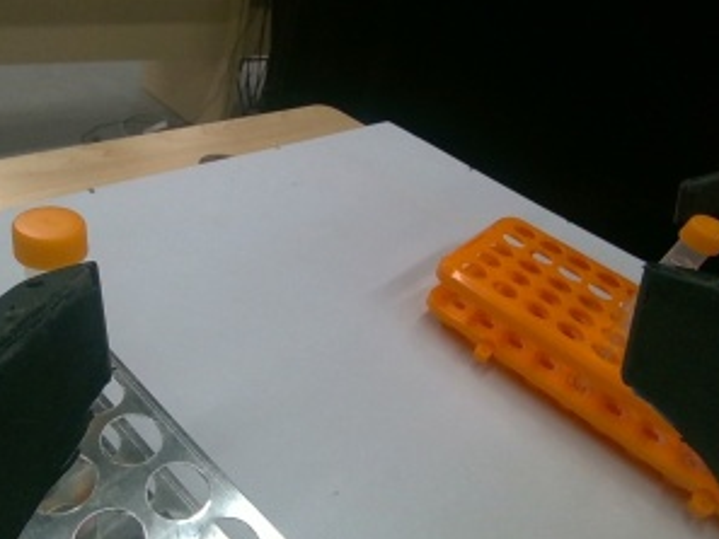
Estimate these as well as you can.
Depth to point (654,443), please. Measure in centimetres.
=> 31.0 centimetres
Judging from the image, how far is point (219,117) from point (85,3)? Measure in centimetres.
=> 60.0 centimetres
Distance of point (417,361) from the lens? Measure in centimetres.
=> 34.1 centimetres
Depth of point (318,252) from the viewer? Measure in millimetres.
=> 404 millimetres
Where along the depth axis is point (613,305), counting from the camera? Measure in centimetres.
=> 36.6 centimetres
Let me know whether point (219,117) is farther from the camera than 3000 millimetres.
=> Nope
